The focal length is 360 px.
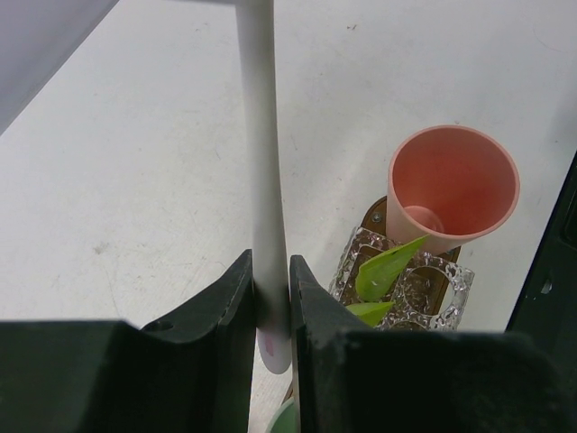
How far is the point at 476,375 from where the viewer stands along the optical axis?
31 millimetres

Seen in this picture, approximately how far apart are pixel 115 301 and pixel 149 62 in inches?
13.86

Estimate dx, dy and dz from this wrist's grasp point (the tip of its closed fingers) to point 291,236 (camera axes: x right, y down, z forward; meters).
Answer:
(0.011, 0.002, 0.261)

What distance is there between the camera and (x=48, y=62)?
1.860 feet

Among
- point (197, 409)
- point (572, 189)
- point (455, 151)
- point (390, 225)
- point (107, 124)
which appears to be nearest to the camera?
point (197, 409)

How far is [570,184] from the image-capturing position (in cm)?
38.7

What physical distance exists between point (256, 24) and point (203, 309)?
86 mm

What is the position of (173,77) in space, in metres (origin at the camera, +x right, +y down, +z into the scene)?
(-0.165, -0.208, 0.513)

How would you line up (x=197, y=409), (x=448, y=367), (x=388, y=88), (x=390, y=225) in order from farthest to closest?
(x=388, y=88)
(x=390, y=225)
(x=197, y=409)
(x=448, y=367)

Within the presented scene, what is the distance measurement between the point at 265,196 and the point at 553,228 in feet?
1.28

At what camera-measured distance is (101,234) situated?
44.3 cm

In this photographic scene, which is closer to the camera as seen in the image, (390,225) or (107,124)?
(390,225)

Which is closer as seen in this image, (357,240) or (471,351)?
(471,351)

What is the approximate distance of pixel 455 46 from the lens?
46.7 centimetres

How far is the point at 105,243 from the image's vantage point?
1.438 ft

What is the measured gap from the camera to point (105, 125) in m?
0.50

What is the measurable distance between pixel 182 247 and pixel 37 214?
0.706ft

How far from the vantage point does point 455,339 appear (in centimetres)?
3.3

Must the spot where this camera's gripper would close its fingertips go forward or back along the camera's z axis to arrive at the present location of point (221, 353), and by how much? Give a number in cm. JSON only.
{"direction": "back", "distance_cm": 7.5}

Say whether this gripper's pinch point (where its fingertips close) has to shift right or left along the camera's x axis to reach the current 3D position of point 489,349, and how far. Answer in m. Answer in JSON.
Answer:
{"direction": "right", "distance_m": 0.024}

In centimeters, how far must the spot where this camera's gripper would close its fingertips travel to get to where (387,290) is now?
14.4

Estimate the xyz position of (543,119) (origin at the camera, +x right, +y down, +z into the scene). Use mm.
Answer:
(306, -120, 417)

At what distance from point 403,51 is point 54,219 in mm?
514

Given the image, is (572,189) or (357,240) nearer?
(357,240)

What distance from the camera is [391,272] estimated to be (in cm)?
24.1

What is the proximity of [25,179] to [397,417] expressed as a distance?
594mm

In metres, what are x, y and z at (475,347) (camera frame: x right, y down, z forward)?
(0.017, 0.012, 0.032)
